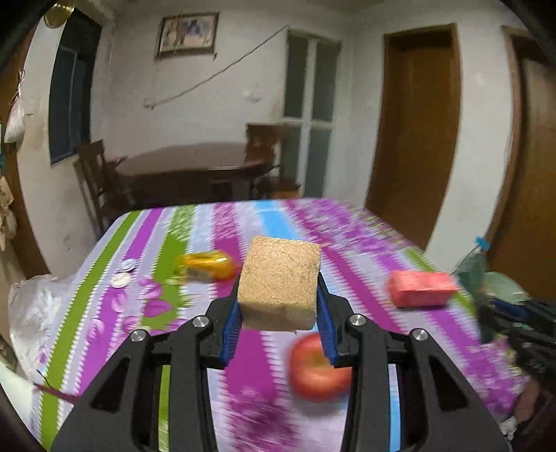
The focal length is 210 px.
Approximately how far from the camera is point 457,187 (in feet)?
3.611

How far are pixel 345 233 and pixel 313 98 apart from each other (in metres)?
2.205

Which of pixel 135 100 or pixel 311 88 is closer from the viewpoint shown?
pixel 135 100

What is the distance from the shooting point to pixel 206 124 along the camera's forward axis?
1.841 meters

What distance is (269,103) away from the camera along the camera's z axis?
6.335 feet

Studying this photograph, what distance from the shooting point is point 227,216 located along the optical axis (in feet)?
1.777

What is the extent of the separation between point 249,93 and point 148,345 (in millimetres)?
2272

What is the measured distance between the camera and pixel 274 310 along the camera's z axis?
0.097m

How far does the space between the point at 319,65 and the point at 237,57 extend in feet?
3.109

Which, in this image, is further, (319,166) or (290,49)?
(319,166)

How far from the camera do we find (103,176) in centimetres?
133.6

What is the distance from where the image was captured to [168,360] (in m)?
0.062

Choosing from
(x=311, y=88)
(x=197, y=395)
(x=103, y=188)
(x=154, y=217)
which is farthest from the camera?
(x=311, y=88)

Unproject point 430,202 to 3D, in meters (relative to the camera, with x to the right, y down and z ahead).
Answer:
(1.358, -0.251, 1.566)

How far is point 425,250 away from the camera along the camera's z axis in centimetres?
144.9

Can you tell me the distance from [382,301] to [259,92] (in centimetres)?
219.1

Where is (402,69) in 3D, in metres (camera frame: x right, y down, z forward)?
(1.269, -1.663, 1.450)

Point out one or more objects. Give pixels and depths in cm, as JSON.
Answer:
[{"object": "tan sponge block", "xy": [280, 283], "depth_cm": 10.2}, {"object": "striped tablecloth", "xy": [139, 243], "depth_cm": 39.5}]
